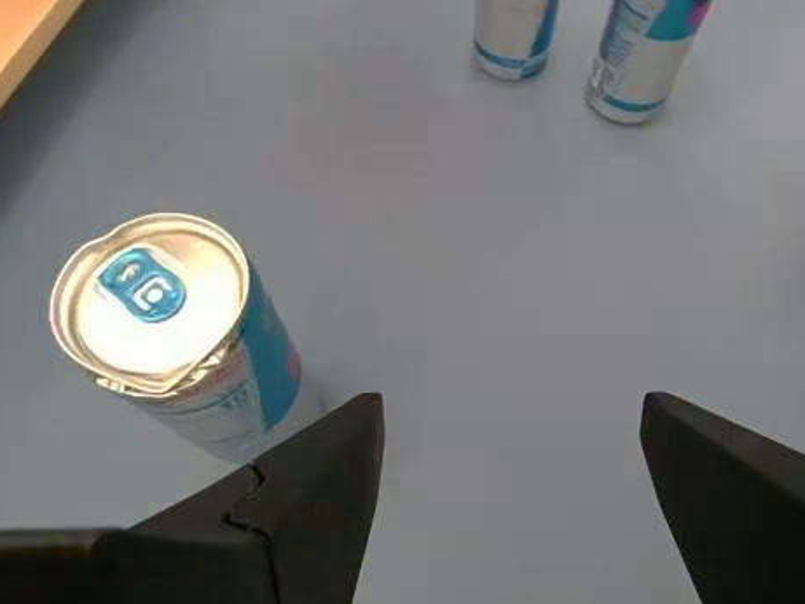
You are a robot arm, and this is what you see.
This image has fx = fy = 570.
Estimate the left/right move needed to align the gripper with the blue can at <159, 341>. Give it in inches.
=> About 3.4 in to the left, I think.
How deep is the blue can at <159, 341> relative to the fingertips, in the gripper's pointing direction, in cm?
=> Something like 3.3 cm.
